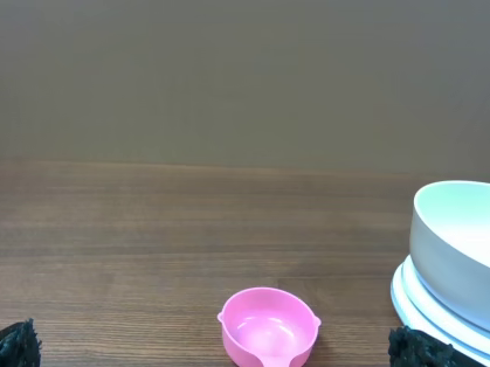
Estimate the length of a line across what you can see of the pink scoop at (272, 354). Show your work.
Physical size ≈ 6.0 cm
Endpoints: (223, 343), (306, 362)
Size in pixels = √((306 − 223)² + (362 − 343)²) = 85 px
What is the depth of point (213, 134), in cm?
59.5
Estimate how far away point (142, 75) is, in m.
0.545
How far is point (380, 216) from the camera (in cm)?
50.4
